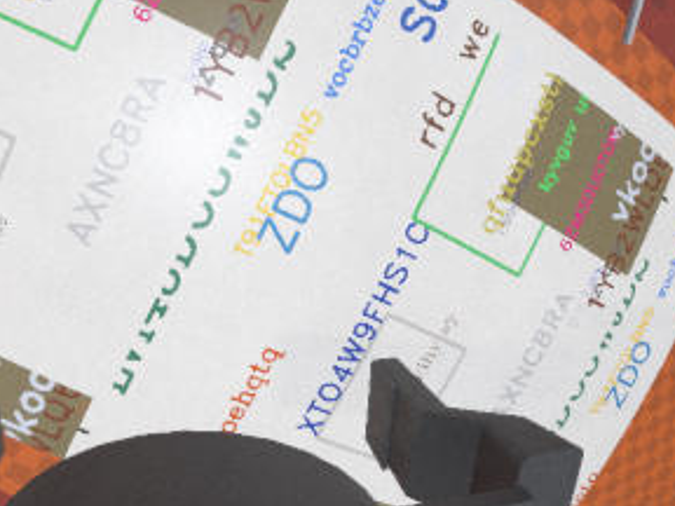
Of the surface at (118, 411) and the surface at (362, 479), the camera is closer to the surface at (118, 411).
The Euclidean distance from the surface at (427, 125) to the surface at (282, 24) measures 57 millimeters.
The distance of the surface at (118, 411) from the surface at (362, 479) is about 94 millimeters.
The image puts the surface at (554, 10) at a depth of 209 millimeters.
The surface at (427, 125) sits 204 millimeters from the camera.
